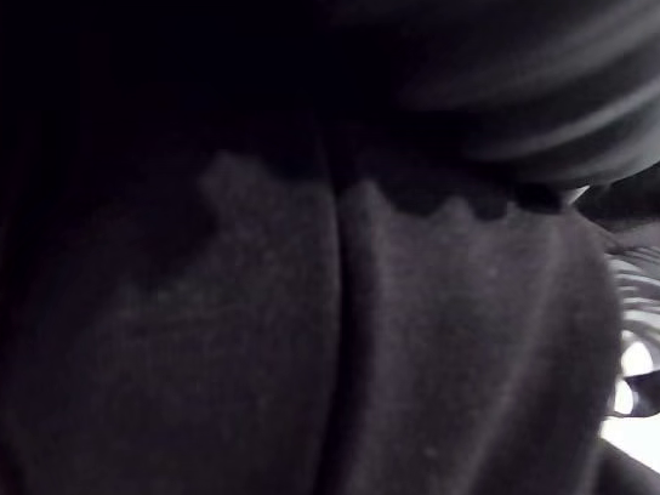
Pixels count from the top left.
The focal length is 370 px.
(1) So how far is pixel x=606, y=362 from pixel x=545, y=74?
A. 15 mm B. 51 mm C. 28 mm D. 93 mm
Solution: B
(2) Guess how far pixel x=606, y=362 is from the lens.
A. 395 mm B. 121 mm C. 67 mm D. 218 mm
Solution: C
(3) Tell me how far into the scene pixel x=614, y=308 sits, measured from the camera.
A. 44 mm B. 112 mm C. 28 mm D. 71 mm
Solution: D
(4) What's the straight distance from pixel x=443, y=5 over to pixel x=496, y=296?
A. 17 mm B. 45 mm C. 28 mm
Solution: B
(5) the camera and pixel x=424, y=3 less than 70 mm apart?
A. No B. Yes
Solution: B
